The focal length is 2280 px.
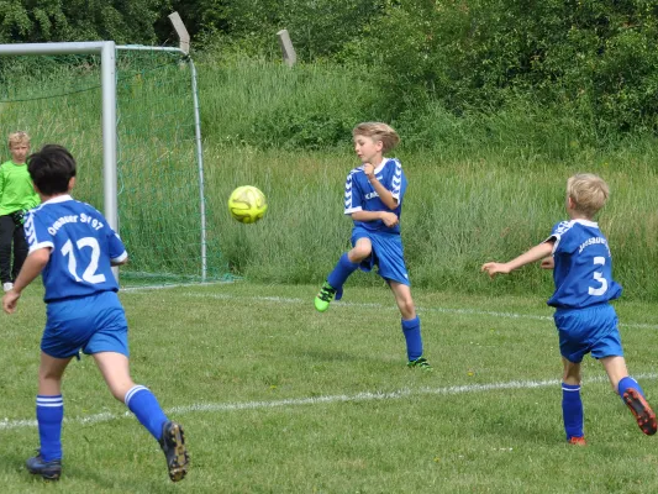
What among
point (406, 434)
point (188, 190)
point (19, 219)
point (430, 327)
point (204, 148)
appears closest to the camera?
point (406, 434)

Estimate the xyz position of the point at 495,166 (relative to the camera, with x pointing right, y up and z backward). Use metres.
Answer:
(2.81, 1.36, -38.46)

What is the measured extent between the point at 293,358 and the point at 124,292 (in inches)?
337

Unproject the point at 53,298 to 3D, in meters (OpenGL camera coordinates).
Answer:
(-1.28, -0.24, -10.58)

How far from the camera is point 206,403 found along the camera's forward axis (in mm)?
14534

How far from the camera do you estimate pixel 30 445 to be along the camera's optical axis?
12.1 metres

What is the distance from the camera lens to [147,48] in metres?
26.6

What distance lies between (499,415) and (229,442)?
2192 mm

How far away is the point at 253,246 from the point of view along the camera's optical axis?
31.0 metres

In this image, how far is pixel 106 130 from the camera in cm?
2448

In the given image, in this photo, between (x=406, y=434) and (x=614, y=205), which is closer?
(x=406, y=434)

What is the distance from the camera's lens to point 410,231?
29.7 metres

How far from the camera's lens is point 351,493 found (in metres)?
10.6

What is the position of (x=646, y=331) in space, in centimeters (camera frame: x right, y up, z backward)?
(296, -79, -2129)

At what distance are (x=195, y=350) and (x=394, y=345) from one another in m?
1.97

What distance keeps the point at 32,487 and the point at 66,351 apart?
650mm

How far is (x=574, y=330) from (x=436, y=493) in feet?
5.82

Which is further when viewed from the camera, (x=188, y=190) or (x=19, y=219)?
(x=188, y=190)

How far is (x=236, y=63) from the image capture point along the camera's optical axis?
185 feet

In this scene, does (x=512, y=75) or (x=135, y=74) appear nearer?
(x=135, y=74)

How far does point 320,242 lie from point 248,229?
1.22m

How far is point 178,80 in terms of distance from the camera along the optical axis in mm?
29710

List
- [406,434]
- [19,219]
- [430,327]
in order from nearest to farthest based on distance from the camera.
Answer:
[406,434]
[430,327]
[19,219]
